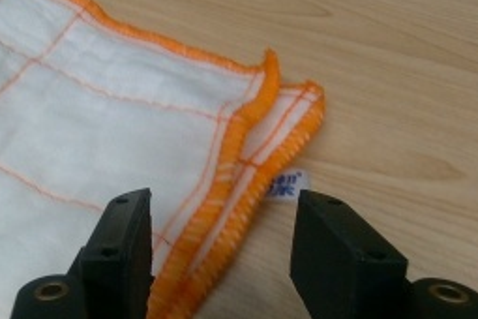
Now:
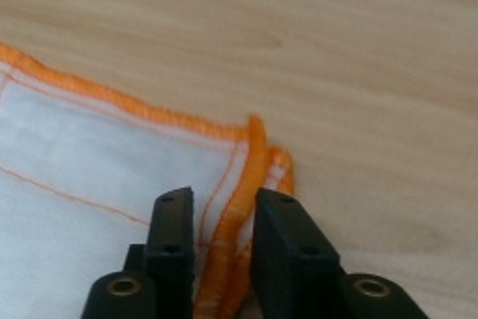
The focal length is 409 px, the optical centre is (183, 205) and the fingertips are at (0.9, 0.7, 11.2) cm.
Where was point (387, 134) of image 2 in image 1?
[416, 89]
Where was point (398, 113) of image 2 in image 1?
[428, 74]
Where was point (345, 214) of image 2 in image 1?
[373, 146]
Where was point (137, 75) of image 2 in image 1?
[204, 30]
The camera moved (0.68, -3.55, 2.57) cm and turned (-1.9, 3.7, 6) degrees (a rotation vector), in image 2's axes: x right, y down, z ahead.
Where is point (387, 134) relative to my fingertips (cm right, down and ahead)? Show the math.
Same point in image 1: (416, 89)
Lens distortion: small
Without the rotation = (416, 89) rotated by (1.9, -3.7, -6) degrees = (371, 56)
Disparity in y = 56 - 134 = -78 px
Pixels from centre = 56 - 205 = -149 px
Depth = (focal length · move down - pixels from centre · move ahead) / disparity = (409 · (-3.55) - (-149) · 2.57) / (-78) = (-1451.95 - (-382.93)) / (-78) = -1069.02 / (-78) = 13.7 cm
Right of the camera = (x - centre x) · depth / focal length = (387 - 183) · 13.7 / 409 = 6.8 cm
Down from the camera = (y - centre y) · depth / focal length = (134 - 205) · 13.7 / 409 = -2.4 cm
Offset = (right, down, depth) - fingertips = (6.8, -2.4, 13.7) - (0.9, 0.7, 11.2) = (5.9, -3.1, 2.5) cm
Between the fingers? no
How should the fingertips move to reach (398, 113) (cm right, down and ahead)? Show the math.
Same point in image 1: (428, 74)
Lens distortion: small
Without the rotation = (428, 74) rotated by (1.9, -3.7, -6) degrees = (381, 41)
Disparity in y = 41 - 113 = -72 px
Pixels from centre = 41 - 205 = -164 px
Depth = (focal length · move down - pixels from centre · move ahead) / disparity = (409 · (-3.55) - (-164) · 2.57) / (-72) = (-1451.95 - (-421.48)) / (-72) = -1030.47 / (-72) = 14.3 cm
Right of the camera = (x - centre x) · depth / focal length = (398 - 183) · 14.3 / 409 = 7.5 cm
Down from the camera = (y - centre y) · depth / focal length = (113 - 205) · 14.3 / 409 = -3.2 cm
Offset = (right, down, depth) - fingertips = (7.5, -3.2, 14.3) - (0.9, 0.7, 11.2) = (6.6, -3.9, 3.1) cm
Between the fingers? no
